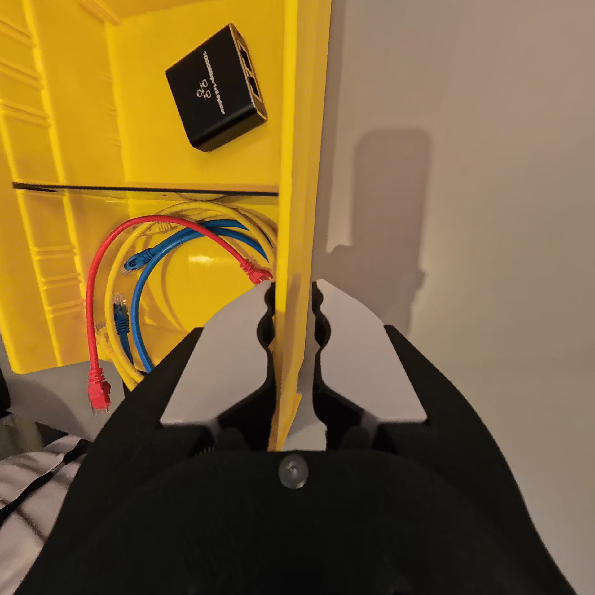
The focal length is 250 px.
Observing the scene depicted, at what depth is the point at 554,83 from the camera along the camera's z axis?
13.6 cm

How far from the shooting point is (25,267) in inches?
7.17

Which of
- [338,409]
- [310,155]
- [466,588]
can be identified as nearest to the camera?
[466,588]

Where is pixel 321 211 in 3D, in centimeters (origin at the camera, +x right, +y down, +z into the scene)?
(1.9, -6.6, 19.1)

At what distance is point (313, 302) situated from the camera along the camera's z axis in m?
0.125

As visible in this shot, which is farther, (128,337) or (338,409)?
(128,337)

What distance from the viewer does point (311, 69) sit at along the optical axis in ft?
0.389

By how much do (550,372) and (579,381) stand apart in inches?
0.66

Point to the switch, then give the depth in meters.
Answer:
[215,87], 0.166 meters

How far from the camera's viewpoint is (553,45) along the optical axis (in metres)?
0.133

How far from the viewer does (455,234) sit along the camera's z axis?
0.169 metres

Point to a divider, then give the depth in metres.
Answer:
[145, 190], 0.160 metres

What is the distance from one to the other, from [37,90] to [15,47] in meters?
0.021

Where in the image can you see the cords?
(180, 254)

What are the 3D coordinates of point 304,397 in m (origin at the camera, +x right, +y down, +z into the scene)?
(0.006, 0.096, 0.240)

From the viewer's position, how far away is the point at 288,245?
4.37 inches

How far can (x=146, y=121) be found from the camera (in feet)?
0.689

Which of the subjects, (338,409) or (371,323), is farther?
(371,323)

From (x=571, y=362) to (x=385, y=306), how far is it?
0.406 feet

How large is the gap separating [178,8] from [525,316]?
0.326 m

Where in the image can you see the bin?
(304,161)
